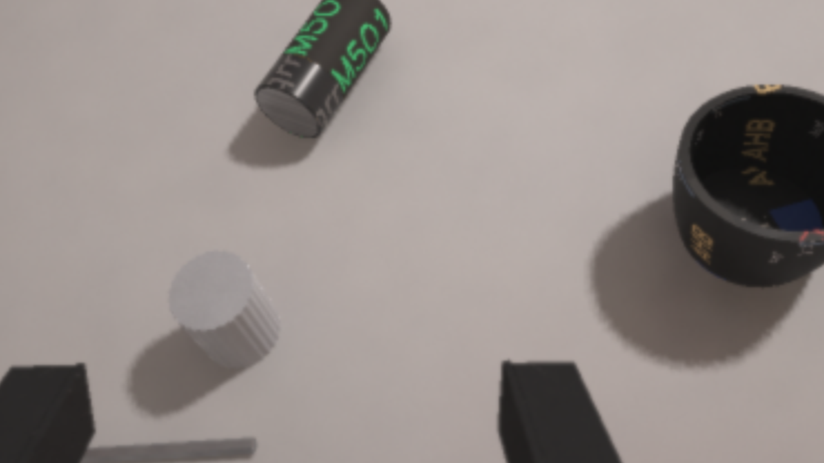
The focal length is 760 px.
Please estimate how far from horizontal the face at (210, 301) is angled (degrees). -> approx. 0 deg
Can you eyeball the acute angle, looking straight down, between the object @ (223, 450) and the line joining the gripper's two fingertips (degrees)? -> approx. 0 deg
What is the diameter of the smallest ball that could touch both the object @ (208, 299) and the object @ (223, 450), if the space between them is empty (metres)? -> approx. 0.020 m
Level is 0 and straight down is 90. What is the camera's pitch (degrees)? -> approx. 59 deg
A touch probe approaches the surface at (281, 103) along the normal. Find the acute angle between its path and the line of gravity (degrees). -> approx. 89 deg
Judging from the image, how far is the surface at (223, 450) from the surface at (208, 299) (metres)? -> approx. 0.041 m
